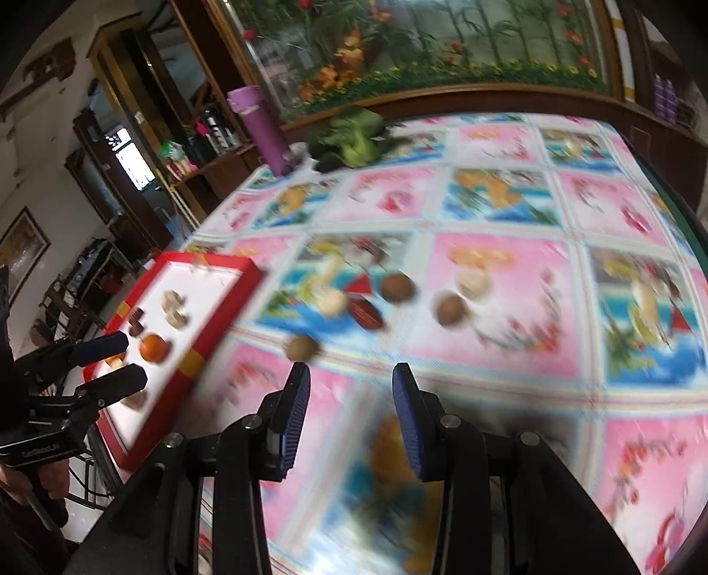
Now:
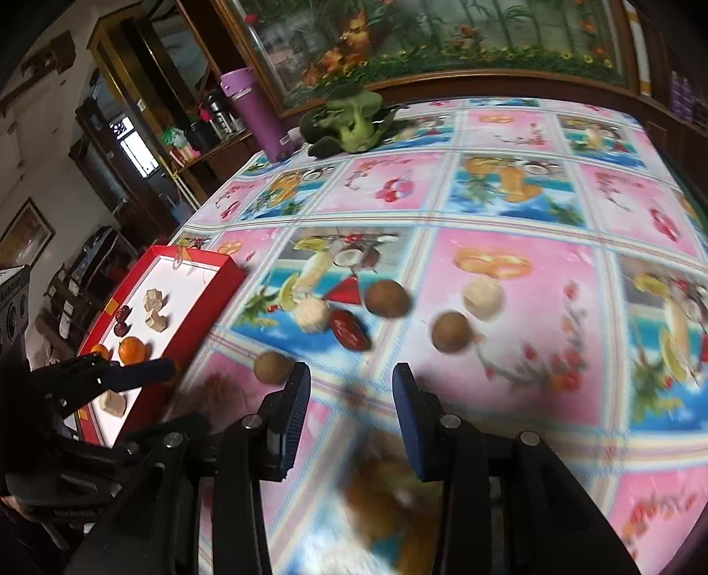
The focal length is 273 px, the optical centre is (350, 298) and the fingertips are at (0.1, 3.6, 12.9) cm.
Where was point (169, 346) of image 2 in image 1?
[191, 341]
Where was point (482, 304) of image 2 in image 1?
[474, 290]
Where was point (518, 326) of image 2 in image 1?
[505, 305]
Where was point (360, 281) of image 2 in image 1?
[371, 276]
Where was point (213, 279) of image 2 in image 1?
[231, 281]
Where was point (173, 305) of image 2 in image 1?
[191, 306]
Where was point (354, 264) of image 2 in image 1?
[364, 262]
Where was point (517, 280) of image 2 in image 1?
[502, 270]
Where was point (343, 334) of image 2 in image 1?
[361, 318]
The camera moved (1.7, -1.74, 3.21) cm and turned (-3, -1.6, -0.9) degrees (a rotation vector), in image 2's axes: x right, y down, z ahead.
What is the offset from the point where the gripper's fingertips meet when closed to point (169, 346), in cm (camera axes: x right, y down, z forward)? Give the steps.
Same point in image 1: (191, 341)
Lens distortion: too large to triangulate
Depth by eye ≈ 18.5 cm
Right of the camera ≈ -14.8 cm
Down from the camera ≈ 3.9 cm
Offset = (right, down, depth) - fingertips = (-14.8, 3.9, 18.5) - (0.1, 3.6, 12.9) = (-14.9, 0.3, 5.6) cm
Between the fingers? no
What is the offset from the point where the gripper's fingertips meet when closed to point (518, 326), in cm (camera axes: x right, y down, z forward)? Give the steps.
Same point in image 1: (505, 305)
Lens distortion: too large to triangulate
Depth by eye ≈ 12.8 cm
Right of the camera ≈ 9.1 cm
Down from the camera ≈ 1.5 cm
Offset = (right, down, depth) - fingertips = (9.1, 1.5, 12.8) - (0.1, 3.6, 12.9) = (9.0, -2.1, -0.1) cm
Between the fingers? no
